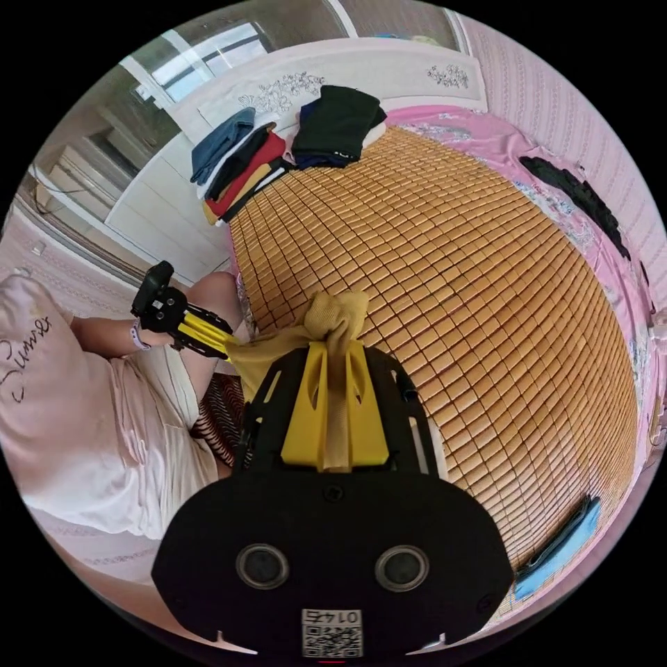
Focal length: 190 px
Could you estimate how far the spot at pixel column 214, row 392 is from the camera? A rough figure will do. It's 0.47 m away.
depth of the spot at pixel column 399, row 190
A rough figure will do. I'd estimate 0.38 m.
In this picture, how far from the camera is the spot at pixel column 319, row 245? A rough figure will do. Approximately 0.39 m.
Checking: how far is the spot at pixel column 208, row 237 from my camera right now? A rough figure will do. Looks like 1.04 m.
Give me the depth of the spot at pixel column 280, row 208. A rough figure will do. It's 0.47 m away.
